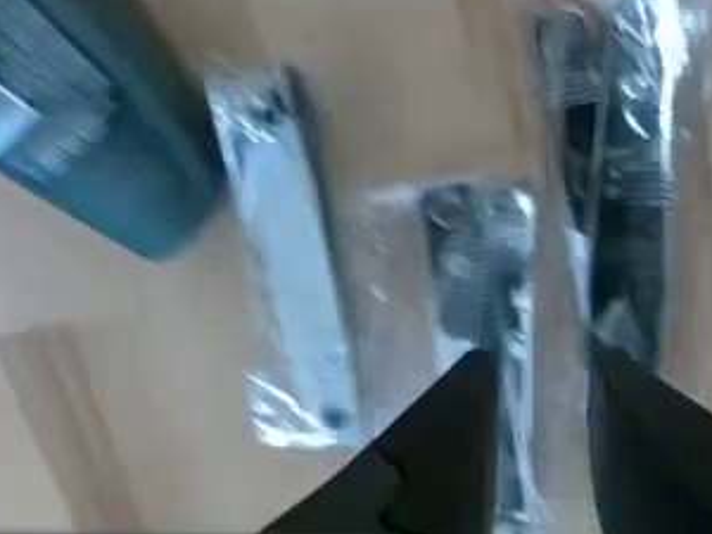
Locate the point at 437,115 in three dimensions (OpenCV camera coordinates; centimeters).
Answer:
(1.6, -2.9, 14.5)

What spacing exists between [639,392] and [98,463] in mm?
150

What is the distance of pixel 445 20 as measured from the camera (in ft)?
0.46

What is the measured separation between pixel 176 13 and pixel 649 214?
0.319ft

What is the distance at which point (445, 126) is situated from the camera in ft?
0.48

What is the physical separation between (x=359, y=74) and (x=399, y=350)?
0.06 m

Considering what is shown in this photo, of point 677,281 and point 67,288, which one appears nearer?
point 677,281

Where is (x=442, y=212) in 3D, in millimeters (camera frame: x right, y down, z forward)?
(17, -11, 149)

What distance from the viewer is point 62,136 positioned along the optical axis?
13.9 centimetres

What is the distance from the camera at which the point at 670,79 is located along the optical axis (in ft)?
0.41

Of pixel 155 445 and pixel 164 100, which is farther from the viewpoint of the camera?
pixel 155 445

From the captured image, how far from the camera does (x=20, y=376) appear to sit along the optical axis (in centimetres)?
19.5

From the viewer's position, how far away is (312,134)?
5.85 inches

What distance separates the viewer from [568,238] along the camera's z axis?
0.468 ft

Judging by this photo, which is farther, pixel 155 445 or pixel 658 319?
pixel 155 445

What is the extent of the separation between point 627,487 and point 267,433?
4.17 inches

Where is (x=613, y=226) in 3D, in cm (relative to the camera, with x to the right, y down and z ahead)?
(4.7, -0.7, 13.5)

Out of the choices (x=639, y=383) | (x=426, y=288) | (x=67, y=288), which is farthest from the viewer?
(x=67, y=288)

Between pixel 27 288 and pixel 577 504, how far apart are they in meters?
0.13

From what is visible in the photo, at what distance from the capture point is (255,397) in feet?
0.57

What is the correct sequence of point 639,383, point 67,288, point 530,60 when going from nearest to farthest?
point 639,383, point 530,60, point 67,288

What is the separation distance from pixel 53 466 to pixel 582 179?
0.15m

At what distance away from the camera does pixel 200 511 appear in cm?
19.5
